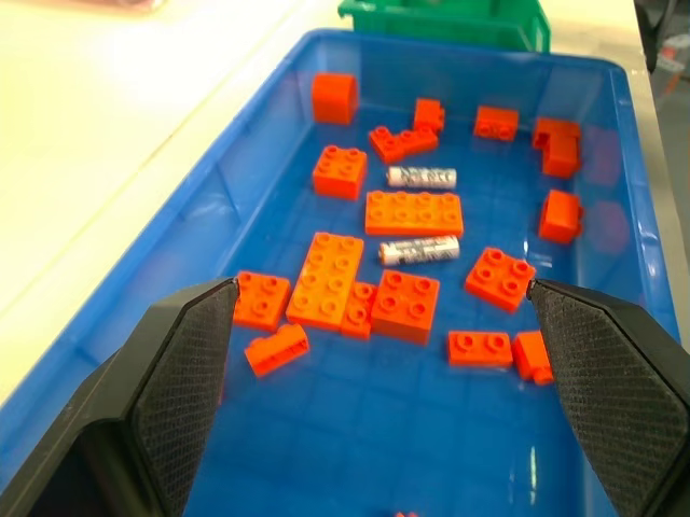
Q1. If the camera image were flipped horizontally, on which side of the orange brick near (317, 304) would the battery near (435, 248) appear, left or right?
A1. Left

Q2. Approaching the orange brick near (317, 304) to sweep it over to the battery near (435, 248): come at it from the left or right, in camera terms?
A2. Left

